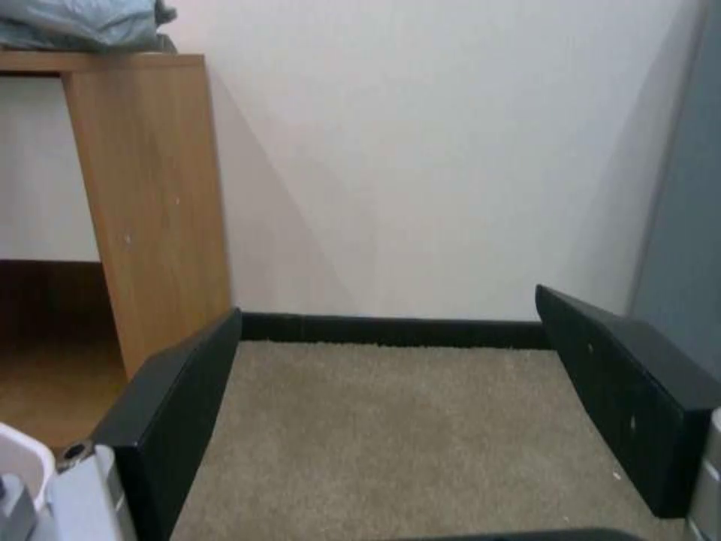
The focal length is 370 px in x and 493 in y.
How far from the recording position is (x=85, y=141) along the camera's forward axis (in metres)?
0.37

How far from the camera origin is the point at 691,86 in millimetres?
616

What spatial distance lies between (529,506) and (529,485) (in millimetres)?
32

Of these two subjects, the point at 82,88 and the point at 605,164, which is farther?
the point at 605,164

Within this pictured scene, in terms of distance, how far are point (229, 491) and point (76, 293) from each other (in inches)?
19.42

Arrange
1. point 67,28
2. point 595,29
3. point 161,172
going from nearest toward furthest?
point 67,28 < point 161,172 < point 595,29

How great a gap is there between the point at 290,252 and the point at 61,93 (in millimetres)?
440

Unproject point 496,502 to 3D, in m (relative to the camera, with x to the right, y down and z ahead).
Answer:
(0.203, 0.256, 0.541)

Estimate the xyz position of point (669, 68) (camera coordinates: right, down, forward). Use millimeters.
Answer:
(544, -271, 634)

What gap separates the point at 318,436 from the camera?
624 millimetres

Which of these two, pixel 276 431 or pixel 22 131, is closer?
pixel 22 131

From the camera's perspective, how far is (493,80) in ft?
2.12

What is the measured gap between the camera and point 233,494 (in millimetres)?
544

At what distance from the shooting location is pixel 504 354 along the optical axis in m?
0.79

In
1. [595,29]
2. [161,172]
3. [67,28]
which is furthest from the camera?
[595,29]

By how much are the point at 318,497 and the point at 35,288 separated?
0.65 meters

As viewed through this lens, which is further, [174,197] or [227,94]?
[227,94]

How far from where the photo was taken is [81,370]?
0.60 m

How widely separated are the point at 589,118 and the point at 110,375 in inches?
35.49

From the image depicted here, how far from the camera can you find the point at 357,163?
27.42 inches

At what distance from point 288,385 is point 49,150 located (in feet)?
1.53

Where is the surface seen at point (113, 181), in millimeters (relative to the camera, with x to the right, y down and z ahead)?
(-282, -79, 413)

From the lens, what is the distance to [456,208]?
0.72m
